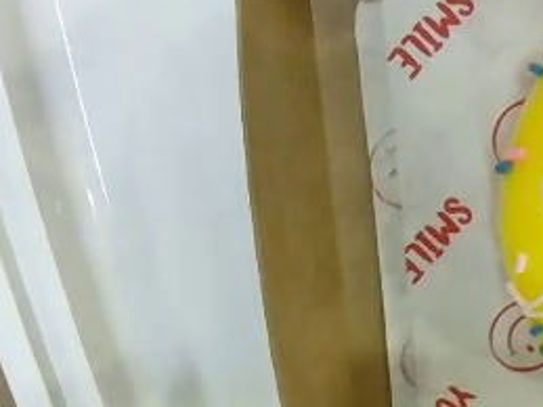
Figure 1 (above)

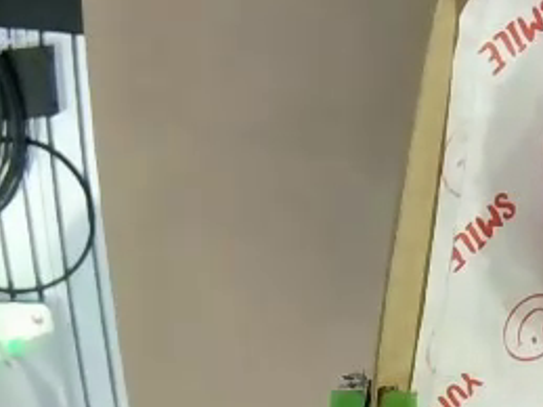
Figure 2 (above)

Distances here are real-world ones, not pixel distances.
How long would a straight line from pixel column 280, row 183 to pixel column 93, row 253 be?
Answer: Approx. 25.7 cm.
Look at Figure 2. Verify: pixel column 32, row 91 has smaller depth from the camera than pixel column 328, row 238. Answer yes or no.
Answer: No.
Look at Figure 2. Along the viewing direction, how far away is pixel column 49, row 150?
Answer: Approx. 64.4 cm.
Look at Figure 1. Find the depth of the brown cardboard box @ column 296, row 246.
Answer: Approx. 14.5 cm.
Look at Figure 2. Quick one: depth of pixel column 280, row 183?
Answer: Approx. 47.6 cm.
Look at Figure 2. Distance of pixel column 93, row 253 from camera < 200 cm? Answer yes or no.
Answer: Yes.
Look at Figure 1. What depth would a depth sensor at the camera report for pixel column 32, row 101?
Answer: Approx. 15.3 cm.
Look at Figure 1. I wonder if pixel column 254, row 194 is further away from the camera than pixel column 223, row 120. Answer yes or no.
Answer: No.
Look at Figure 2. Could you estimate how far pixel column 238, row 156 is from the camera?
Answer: Approx. 47.5 cm.
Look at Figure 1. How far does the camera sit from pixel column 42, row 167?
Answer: Approx. 15.5 cm.
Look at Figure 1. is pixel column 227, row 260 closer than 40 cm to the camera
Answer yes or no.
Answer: Yes.
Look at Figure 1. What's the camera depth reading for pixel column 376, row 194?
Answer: Approx. 15.9 cm.
